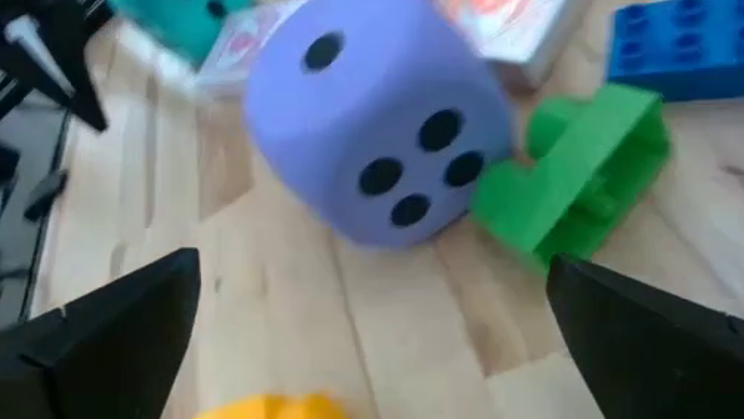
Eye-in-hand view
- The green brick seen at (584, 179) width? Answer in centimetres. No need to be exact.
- 4 centimeters.
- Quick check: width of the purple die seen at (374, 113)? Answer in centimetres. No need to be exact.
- 8 centimeters.
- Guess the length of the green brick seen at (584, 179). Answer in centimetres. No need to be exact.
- 6 centimeters.
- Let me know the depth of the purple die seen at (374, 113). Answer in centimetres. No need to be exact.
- 15 centimeters.
